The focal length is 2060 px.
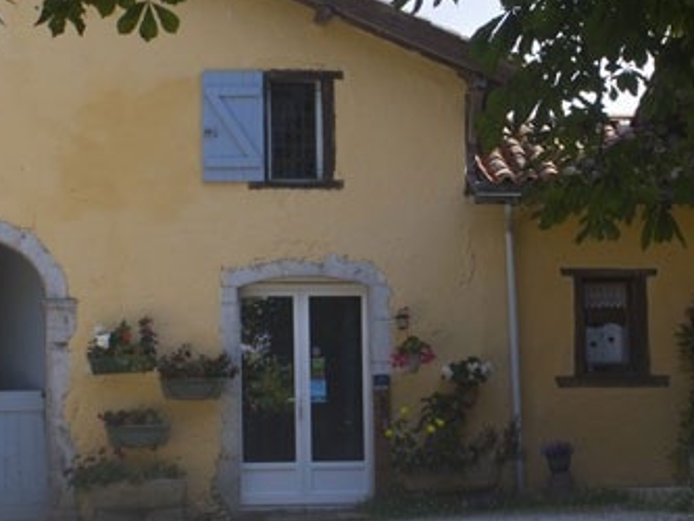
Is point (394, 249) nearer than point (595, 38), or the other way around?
point (595, 38)

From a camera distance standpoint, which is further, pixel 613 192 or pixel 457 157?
pixel 457 157

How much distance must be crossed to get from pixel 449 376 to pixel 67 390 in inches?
138

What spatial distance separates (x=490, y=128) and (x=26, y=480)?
10.1 metres

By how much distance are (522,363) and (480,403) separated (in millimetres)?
599

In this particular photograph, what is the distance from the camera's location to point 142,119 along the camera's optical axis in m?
19.0

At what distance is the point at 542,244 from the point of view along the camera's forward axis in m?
19.7

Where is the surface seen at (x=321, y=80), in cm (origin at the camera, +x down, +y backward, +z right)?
(-170, -1940, -24)

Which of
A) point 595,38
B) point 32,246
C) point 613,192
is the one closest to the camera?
point 595,38

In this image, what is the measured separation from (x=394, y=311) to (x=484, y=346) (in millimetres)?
918

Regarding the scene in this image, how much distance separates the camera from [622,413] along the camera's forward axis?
64.7ft

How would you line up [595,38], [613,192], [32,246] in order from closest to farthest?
[595,38] < [613,192] < [32,246]

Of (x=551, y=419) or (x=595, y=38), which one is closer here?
(x=595, y=38)

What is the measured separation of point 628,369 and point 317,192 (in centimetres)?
351

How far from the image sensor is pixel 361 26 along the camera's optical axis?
19.2 meters

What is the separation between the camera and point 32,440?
18.6m

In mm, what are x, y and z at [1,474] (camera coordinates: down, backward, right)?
(1906, -18502, -3090)

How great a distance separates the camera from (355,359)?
1942 centimetres

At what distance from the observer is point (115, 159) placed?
18.9 metres

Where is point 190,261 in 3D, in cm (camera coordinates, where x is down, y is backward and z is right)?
(1, -1888, -143)

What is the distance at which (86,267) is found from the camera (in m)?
18.6

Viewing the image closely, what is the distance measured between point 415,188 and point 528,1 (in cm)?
1108

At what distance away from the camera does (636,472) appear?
19686 mm
